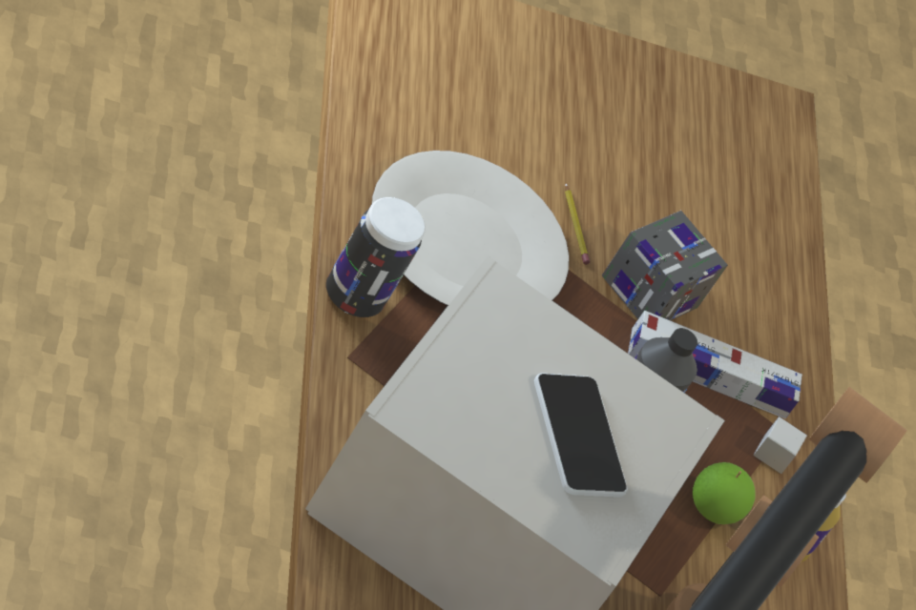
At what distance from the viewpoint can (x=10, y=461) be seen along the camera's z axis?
4.57m

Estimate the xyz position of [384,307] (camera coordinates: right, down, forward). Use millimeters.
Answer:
(-82, 3, 3691)

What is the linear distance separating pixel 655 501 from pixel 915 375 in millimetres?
2024

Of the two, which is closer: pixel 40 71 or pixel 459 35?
pixel 459 35

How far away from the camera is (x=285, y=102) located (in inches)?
205.16

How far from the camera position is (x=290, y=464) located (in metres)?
4.76

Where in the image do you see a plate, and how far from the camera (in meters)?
(475, 223), 3.832 meters

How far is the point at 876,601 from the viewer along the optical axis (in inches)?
198.21

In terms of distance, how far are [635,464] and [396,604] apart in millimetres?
288

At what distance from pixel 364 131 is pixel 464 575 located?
663 mm

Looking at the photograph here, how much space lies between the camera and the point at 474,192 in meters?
3.86

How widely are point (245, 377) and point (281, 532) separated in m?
0.27

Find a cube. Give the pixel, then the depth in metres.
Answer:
[780,445], 3.752 metres

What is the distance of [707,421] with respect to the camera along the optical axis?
3.53m

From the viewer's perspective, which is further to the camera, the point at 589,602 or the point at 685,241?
the point at 685,241

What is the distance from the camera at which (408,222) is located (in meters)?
3.60

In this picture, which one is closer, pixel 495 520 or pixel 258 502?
pixel 495 520

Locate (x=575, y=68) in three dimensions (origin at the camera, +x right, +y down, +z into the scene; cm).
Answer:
(14.4, -29.0, 407.5)

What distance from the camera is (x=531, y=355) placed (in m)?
3.49
